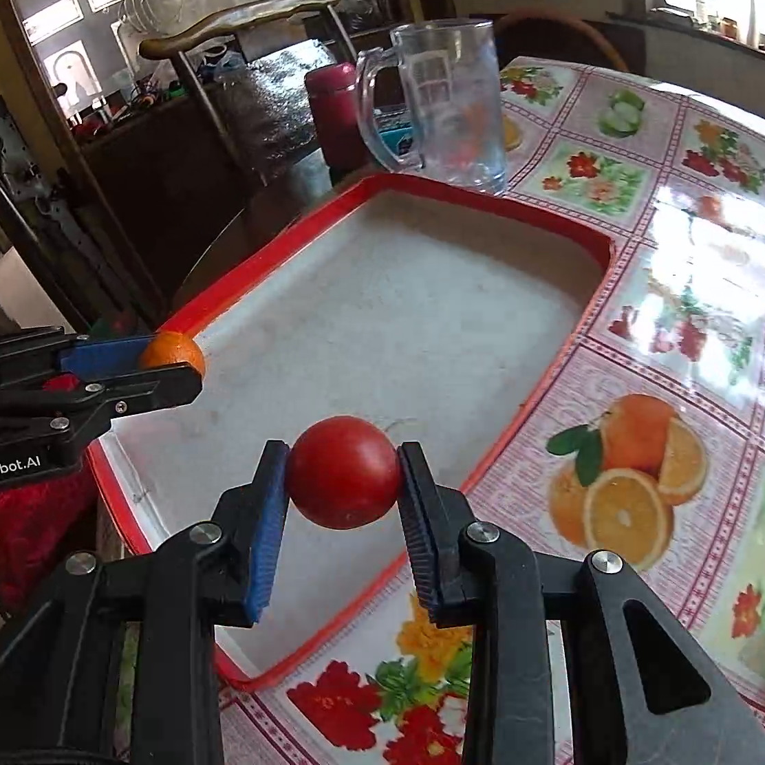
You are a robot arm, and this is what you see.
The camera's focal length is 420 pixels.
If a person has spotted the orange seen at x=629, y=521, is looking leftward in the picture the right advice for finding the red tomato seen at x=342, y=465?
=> yes
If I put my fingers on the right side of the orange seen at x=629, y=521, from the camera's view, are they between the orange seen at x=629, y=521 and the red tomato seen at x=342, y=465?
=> no
